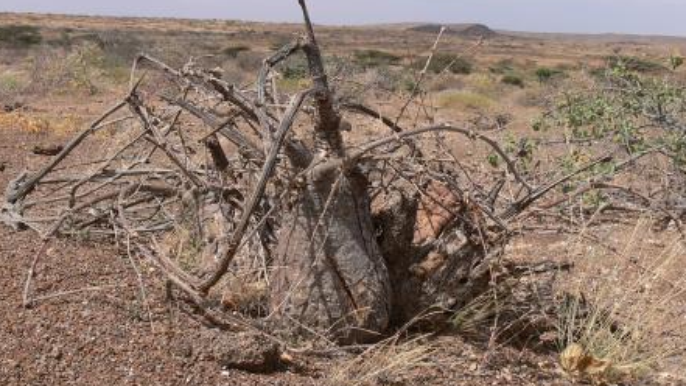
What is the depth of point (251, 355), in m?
2.78
